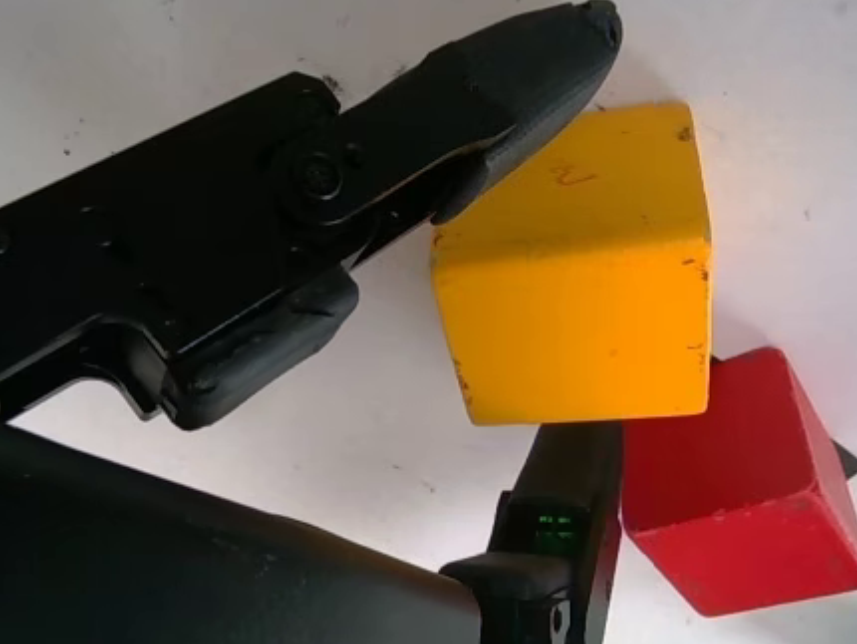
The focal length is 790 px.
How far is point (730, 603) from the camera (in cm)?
20.7
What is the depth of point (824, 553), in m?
0.185
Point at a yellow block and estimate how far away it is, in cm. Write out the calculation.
Location: (572, 270)
Endpoints: (432, 272), (707, 258)
Size in pixels = sqrt((707 - 432)^2 + (272 - 258)^2) = 275 px
Actual size: about 4.7 cm
Depth = focal length * actual size / size in pixels = 790 * 4.7 / 275 = 13.5 cm
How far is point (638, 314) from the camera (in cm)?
14.1
